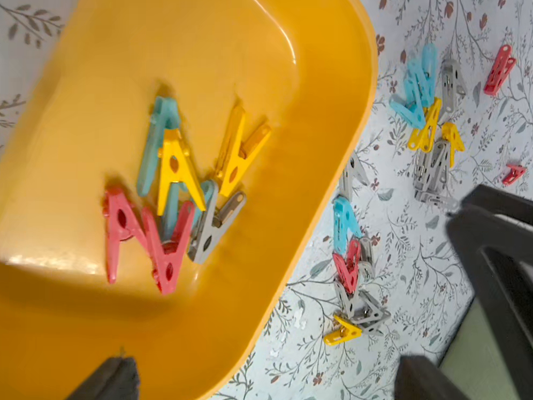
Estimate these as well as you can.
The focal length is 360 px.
How far is it, along the gripper's heading, from the fingertips to the grey peg seen at (216,220)? (in cm) Format: JSON Answer: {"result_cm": 14.6}
Identify whether the yellow peg seen at (177,165) is left or right of the gripper in the image. Format: JSON Answer: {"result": "left"}
left or right for the grey peg seen at (216,220)
Format: JSON Answer: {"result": "left"}
Should you shift left or right to be lined up with the red peg seen at (123,225)? Format: JSON Answer: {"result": "left"}
Is the red peg seen at (123,225) beyond where the jaws end up after a 9 centimeters advance along their pointing direction? Format: JSON Answer: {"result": true}
